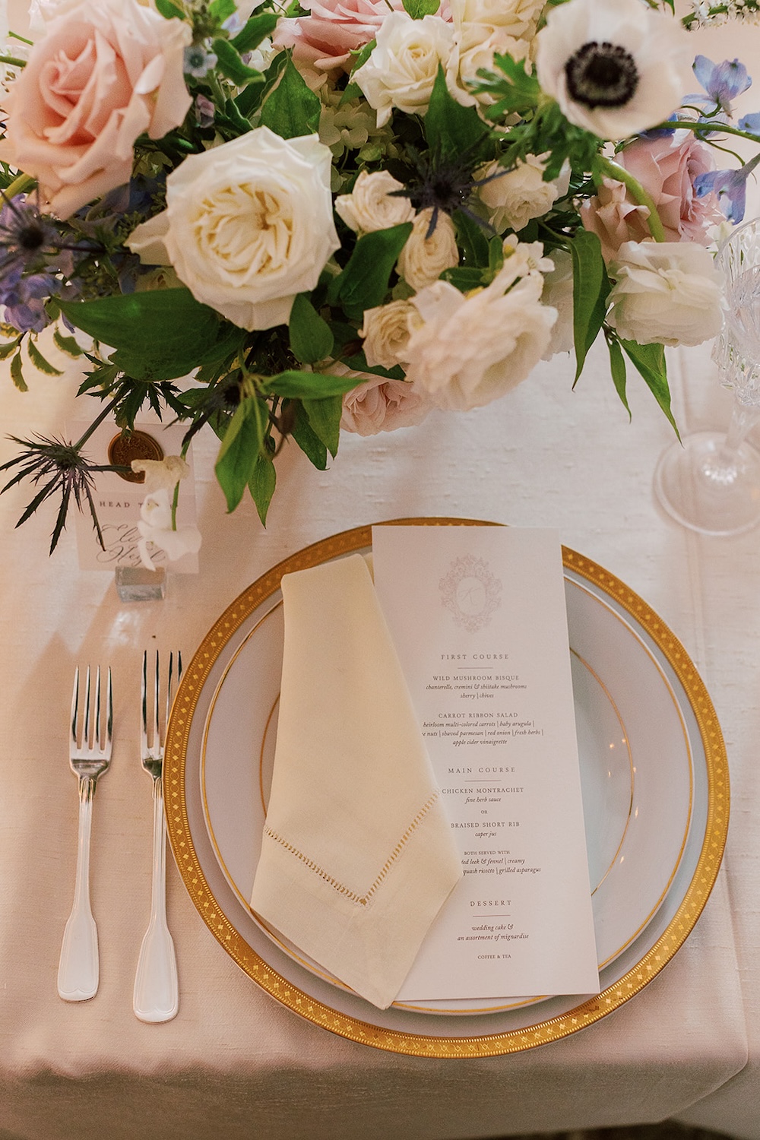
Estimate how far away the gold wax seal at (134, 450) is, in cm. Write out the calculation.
Edges: (150, 435), (117, 474)
Physical size ≈ 4.0 cm
Size in the image = √((150 - 117)² + (474 - 435)²) = 51 px
Focal length ≈ 810 px
Depth = focal length · physical size / size in the image = 810 · 4.0 / 51 = 63.5 cm
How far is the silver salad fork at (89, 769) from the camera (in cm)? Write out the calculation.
Edges: (94, 671), (79, 1000)
Physical size ≈ 26.1 cm
Size in the image = √((94 - 79)² + (1000 - 671)²) = 329 px
Depth = focal length · physical size / size in the image = 810 · 26.1 / 329 = 64.3 cm
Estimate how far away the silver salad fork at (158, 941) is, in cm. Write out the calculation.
Edges: (160, 655), (156, 1023)
Physical size ≈ 28.0 cm
Size in the image = √((160 - 156)² + (1023 - 655)²) = 368 px
Depth = focal length · physical size / size in the image = 810 · 28.0 / 368 = 61.6 cm
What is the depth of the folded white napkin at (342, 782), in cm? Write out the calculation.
Edges: (365, 562), (325, 968)
Physical size ≈ 32.2 cm
Size in the image = √((365 - 325)² + (968 - 562)²) = 408 px
Depth = focal length · physical size / size in the image = 810 · 32.2 / 408 = 63.9 cm
